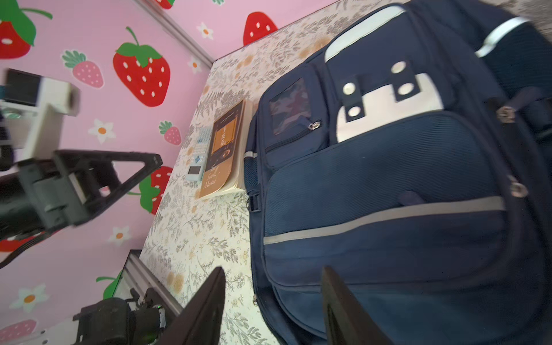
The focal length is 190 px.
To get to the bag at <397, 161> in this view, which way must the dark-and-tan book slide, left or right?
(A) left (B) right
(B)

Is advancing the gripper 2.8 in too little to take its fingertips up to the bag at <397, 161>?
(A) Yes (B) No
(A)

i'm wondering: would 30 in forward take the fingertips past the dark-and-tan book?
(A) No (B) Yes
(B)

